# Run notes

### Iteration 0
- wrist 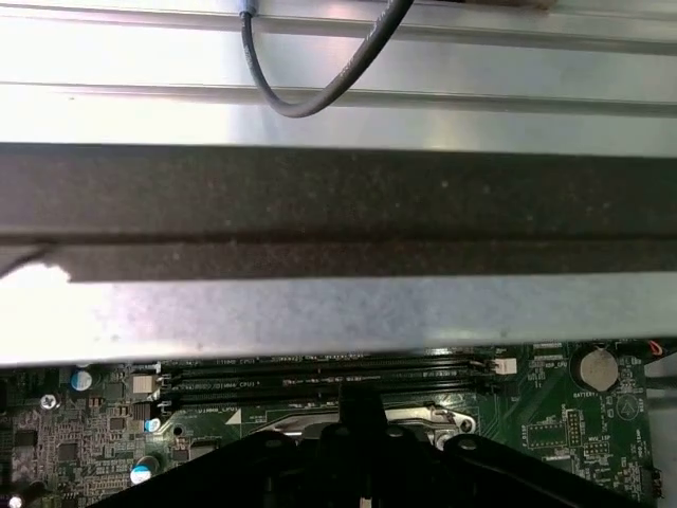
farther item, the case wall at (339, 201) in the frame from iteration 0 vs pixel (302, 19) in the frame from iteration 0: pixel (302, 19) in the frame from iteration 0

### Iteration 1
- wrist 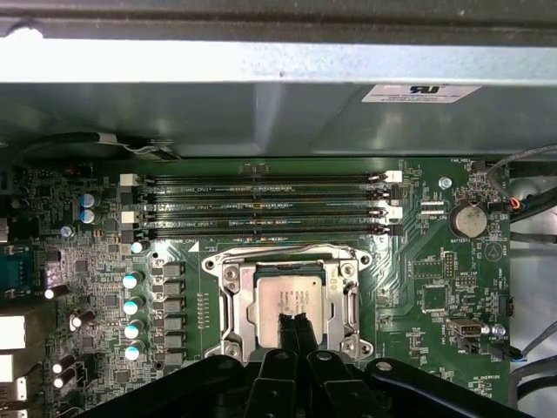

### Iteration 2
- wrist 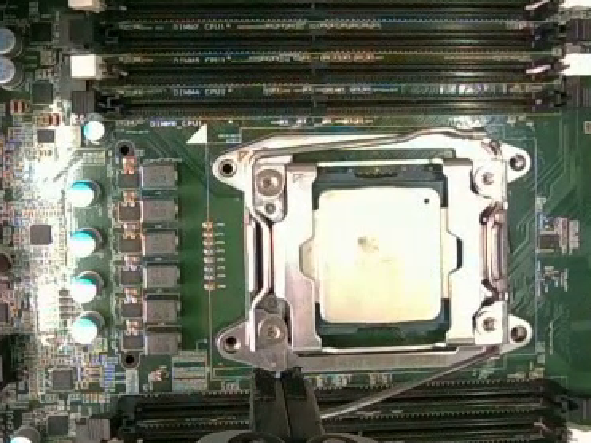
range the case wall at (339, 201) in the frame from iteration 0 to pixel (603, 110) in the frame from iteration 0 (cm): 28
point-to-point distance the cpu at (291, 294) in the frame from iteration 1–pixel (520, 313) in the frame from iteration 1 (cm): 17
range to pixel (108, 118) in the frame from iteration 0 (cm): 21
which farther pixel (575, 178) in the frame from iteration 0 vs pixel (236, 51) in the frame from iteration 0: pixel (236, 51) in the frame from iteration 0
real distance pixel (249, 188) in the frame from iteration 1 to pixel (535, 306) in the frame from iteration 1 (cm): 22
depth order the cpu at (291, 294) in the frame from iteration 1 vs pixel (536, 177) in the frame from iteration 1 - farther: pixel (536, 177) in the frame from iteration 1
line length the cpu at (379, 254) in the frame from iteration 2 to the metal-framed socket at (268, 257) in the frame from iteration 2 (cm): 4
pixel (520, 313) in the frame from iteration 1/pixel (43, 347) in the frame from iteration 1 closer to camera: pixel (43, 347) in the frame from iteration 1
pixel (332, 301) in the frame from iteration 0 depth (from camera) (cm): 4
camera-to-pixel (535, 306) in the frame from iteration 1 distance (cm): 24
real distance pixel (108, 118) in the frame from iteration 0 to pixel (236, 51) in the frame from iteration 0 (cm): 7
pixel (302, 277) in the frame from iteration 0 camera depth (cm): 4
